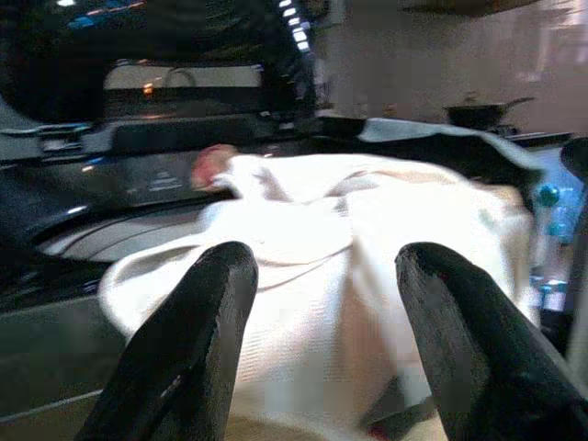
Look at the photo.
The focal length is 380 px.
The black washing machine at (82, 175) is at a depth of 51.7 cm.
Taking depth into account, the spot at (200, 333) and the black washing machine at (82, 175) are 53.9 cm apart.
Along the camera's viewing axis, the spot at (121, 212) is 56.4 cm out.
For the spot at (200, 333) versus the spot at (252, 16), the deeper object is the spot at (252, 16).
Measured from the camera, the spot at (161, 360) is 6.0 cm away.
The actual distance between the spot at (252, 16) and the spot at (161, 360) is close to 57.9 cm.
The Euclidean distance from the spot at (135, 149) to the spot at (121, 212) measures 9.8 cm.
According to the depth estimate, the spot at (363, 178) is 28.0 cm from the camera.
